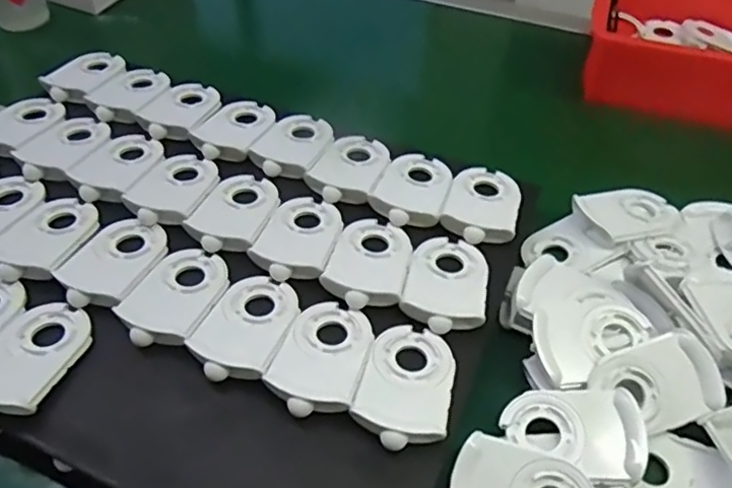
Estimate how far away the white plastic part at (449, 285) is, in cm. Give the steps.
Edges: (443, 236), (443, 333)
Real size ≈ 7.0 cm
Size in pixels = 333 − 236 = 97 px
Focal length ≈ 610 px
Distance from the camera = focal length × real size / size in pixels = 610 × 7.0 / 97 = 44.0 cm
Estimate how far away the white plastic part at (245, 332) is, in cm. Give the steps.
Edges: (286, 283), (208, 378)
Real size ≈ 8.3 cm
Size in pixels = √((286 − 208)² + (378 − 283)²) = 123 px
Distance from the camera = focal length × real size / size in pixels = 610 × 8.3 / 123 = 41.2 cm
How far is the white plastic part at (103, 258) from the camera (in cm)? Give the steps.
Edges: (70, 304), (160, 225)
Real size ≈ 8.7 cm
Size in pixels = √((160 − 70)² + (304 − 225)²) = 120 px
Distance from the camera = focal length × real size / size in pixels = 610 × 8.7 / 120 = 44.2 cm
